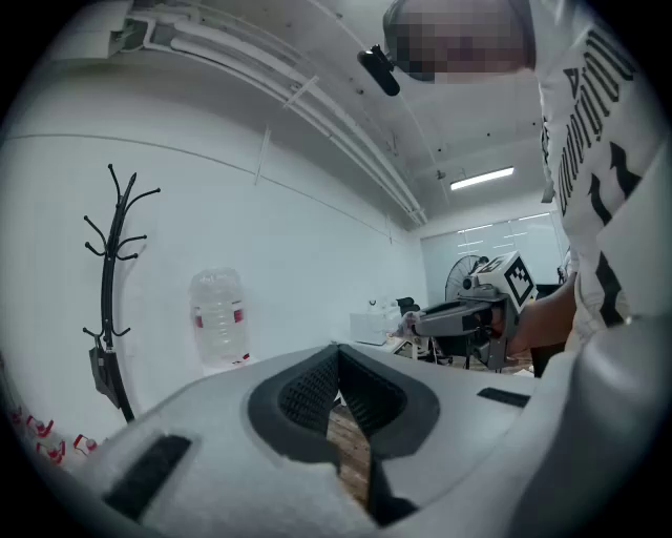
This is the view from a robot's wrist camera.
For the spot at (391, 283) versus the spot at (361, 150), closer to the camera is the spot at (361, 150).
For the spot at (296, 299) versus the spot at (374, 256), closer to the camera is the spot at (296, 299).
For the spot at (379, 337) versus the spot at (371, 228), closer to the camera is the spot at (379, 337).
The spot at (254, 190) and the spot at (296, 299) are ninety-six centimetres apart.
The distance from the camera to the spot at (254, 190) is one hundred twelve centimetres.
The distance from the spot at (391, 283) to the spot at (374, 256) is sixty-four centimetres.
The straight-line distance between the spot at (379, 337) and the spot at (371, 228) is one hundred seventy-four centimetres.
